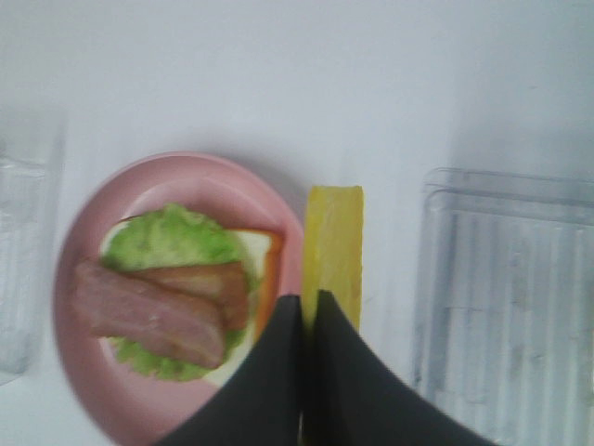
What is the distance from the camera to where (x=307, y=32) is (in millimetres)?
322

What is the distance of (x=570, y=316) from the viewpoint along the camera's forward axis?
0.261 m

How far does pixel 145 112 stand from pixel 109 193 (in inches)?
2.75

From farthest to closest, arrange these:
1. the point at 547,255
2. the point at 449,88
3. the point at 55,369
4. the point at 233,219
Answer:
the point at 55,369
the point at 233,219
the point at 449,88
the point at 547,255

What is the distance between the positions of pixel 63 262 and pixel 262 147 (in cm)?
16.5

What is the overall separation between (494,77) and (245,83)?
16.4 centimetres

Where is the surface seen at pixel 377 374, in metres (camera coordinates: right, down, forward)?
(0.014, 0.029, 0.079)

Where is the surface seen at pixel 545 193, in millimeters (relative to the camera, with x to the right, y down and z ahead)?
(143, -7, 270)

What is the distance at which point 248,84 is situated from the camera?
0.333 m

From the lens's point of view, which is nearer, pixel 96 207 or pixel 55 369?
pixel 96 207

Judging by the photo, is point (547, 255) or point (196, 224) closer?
point (547, 255)

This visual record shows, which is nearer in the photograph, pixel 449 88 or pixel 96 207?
pixel 449 88

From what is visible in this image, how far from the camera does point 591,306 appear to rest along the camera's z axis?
0.258 meters

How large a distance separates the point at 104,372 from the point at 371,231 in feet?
0.713

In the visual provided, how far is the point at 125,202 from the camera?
0.338 m

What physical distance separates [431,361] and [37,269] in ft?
1.010

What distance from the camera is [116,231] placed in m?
0.330

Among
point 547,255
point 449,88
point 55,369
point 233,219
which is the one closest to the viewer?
point 547,255

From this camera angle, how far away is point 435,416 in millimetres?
66

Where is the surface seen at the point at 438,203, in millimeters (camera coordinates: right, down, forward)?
(87, -2, 287)

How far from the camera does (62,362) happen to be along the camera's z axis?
0.326m

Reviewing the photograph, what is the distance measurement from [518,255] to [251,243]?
0.159 meters

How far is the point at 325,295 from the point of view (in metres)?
0.116
